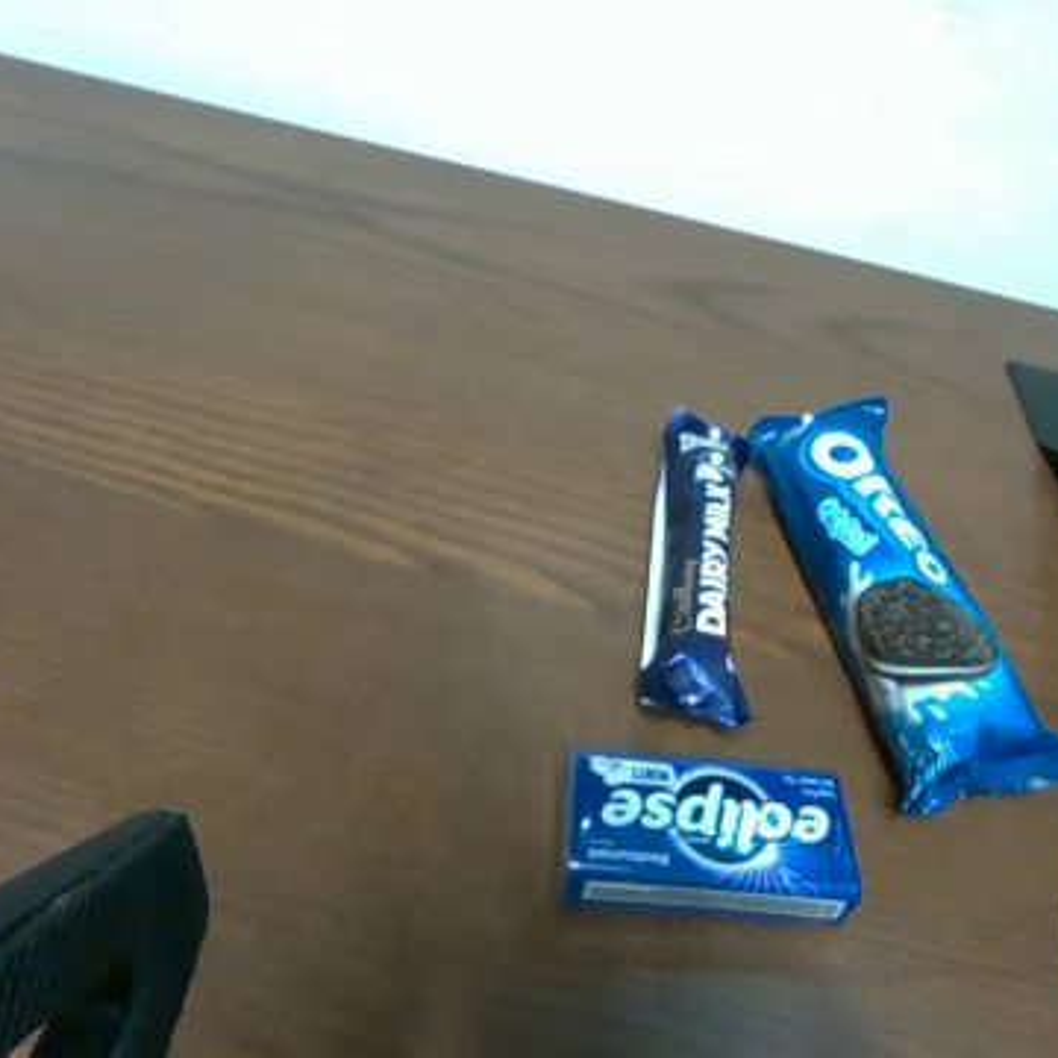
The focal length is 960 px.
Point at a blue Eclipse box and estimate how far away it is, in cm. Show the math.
Position in the image: (715, 839)
Edge pixels: (568, 827), (850, 847)
Size in the image = √((850 - 568)² + (847 - 827)²) = 283 px
Real size ≈ 7.5 cm
Distance from the camera = focal length · real size / size in the image = 960 · 7.5 / 283 = 25.4 cm
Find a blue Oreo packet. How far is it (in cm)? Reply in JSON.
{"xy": [968, 745], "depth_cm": 27.0}
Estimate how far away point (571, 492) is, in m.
0.374
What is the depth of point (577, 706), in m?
0.297
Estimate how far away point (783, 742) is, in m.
0.301
